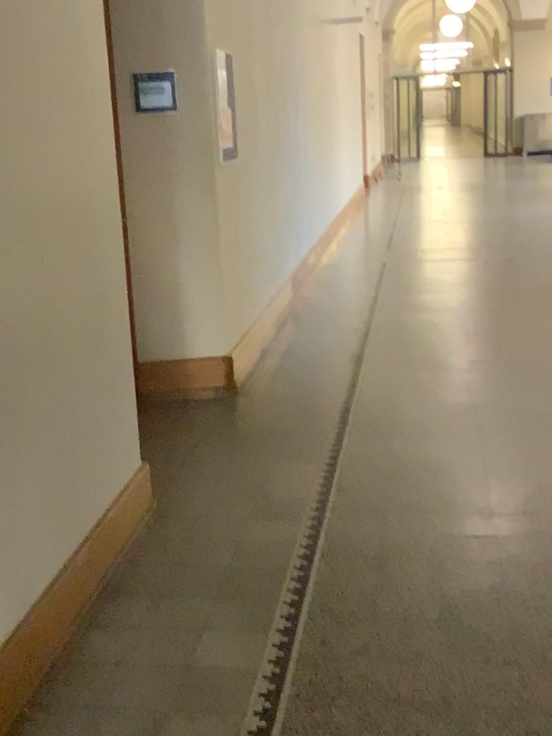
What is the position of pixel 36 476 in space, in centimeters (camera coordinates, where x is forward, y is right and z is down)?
(281, -68, 31)

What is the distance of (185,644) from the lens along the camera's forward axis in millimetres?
2908

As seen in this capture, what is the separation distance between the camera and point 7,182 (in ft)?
8.44

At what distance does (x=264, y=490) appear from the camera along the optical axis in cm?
402

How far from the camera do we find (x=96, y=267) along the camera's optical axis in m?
3.24

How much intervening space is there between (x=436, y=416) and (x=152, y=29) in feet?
7.81

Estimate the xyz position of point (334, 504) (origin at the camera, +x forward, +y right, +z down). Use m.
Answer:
(3.84, 0.22, 0.52)

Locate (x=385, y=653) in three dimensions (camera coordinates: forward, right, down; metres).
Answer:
(2.83, 0.30, 0.79)

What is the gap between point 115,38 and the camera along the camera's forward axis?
4.85 metres

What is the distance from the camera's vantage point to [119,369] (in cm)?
365

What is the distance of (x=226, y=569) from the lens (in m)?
3.36

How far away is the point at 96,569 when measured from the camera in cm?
321

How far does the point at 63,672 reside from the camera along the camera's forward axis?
2788 millimetres

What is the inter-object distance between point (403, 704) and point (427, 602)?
1.74ft
